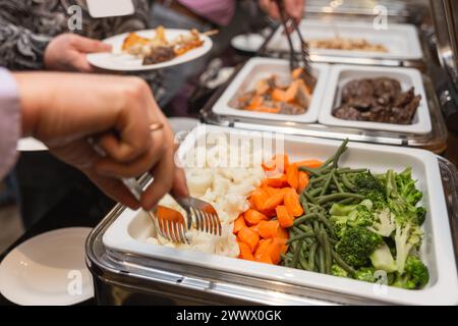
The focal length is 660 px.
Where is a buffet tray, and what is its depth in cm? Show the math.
Position in the image: (335, 131)
Endpoints: (201, 113), (445, 131)
Size in the image = √((445 - 201)² + (131 - 113)²) = 245 px
Real size ≈ 48.8 cm
Depth = focal length × real size / size in the image = 660 × 48.8 / 245 = 131.5 cm
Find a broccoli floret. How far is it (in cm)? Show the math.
Position in the image: (405, 242)
Endpoints: (398, 272), (410, 223)
Size in the image = √((410 - 398)² + (272 - 223)²) = 50 px
Real size ≈ 7.8 cm
Depth = focal length × real size / size in the image = 660 × 7.8 / 50 = 103.0 cm
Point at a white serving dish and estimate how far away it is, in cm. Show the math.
Position in the image: (356, 30)
Endpoints: (273, 36), (419, 44)
Size in the image = √((419 - 273)² + (44 - 36)²) = 146 px
Real size ≈ 43.3 cm
Depth = focal length × real size / size in the image = 660 × 43.3 / 146 = 195.7 cm
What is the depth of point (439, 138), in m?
1.270
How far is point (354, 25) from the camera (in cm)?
199.3
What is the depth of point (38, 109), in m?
0.736
